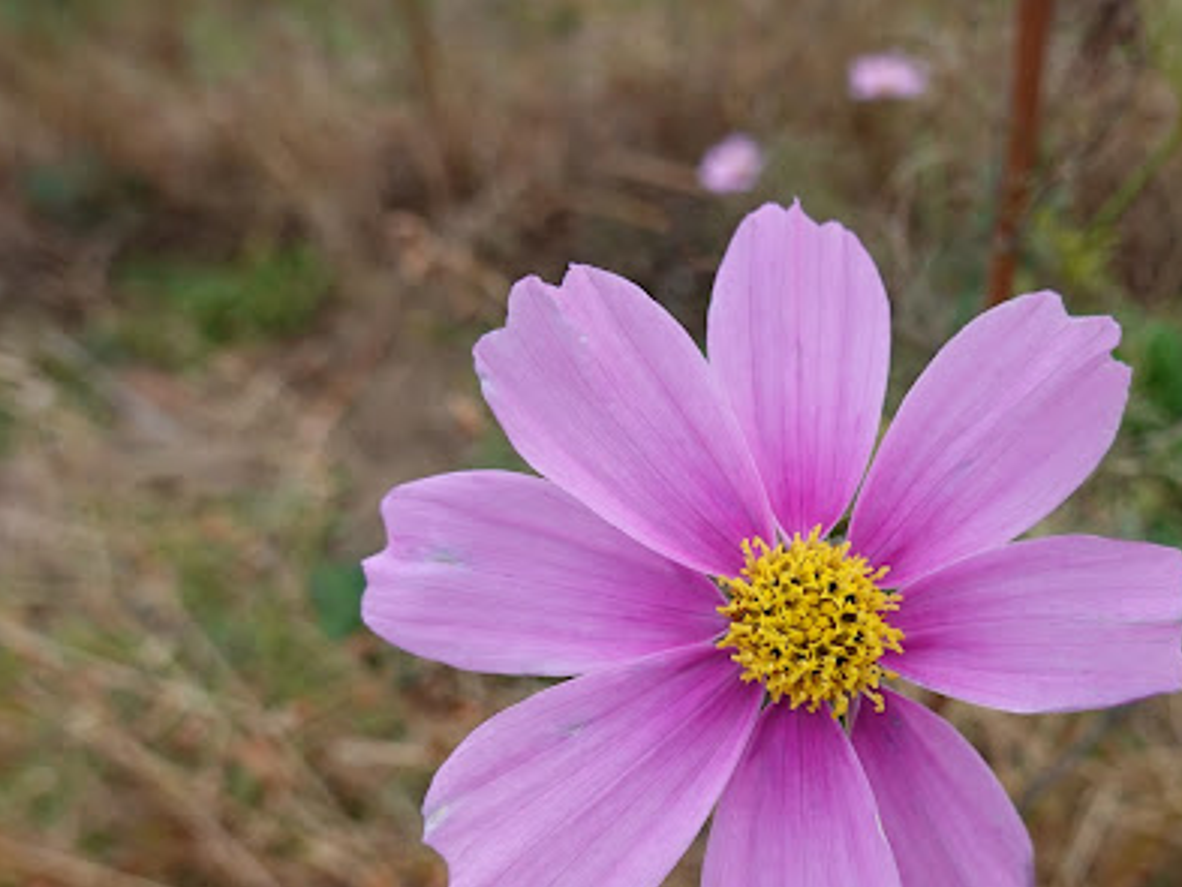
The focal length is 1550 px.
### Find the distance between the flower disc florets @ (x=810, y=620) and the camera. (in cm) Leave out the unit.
12.9

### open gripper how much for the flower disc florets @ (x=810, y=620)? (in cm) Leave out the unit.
1.5

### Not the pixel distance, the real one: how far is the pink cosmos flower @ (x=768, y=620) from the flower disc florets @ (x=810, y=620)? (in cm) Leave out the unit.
0.4

